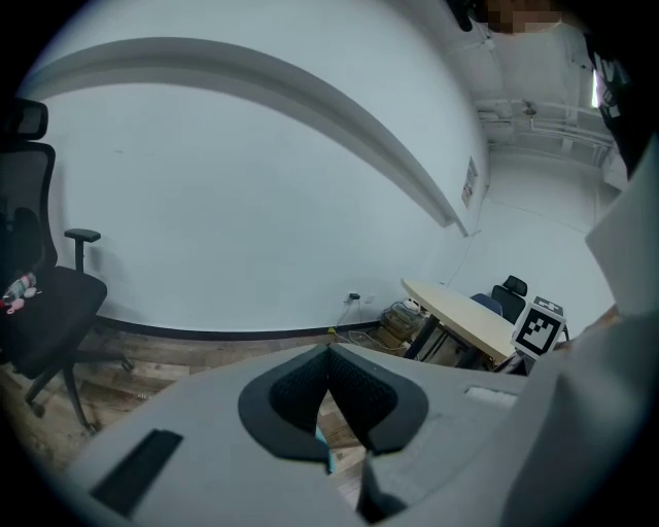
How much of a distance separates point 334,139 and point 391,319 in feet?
5.200

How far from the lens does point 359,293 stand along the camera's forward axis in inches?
50.63

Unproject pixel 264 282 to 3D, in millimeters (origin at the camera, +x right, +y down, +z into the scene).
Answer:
(-364, 99, 845)

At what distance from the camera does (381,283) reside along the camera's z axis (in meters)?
1.376

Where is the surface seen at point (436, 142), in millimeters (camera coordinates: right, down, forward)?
(801, -915, 843)

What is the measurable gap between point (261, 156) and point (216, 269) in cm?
58.1

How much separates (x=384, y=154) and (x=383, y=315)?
147.3cm

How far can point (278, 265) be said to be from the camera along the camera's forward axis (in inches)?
33.27

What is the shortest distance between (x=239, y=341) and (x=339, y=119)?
4.813ft

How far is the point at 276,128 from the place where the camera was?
1.838ft

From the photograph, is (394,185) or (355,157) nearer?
(355,157)

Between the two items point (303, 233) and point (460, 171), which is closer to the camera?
point (303, 233)

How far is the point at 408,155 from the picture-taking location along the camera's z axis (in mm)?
817

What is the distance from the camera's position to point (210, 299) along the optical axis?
72.5 cm

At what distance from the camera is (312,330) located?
1186 mm

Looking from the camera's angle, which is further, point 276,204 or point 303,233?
point 303,233

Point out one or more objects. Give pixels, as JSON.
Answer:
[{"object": "dustpan", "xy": [323, 450]}]

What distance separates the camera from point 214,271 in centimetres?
68.8
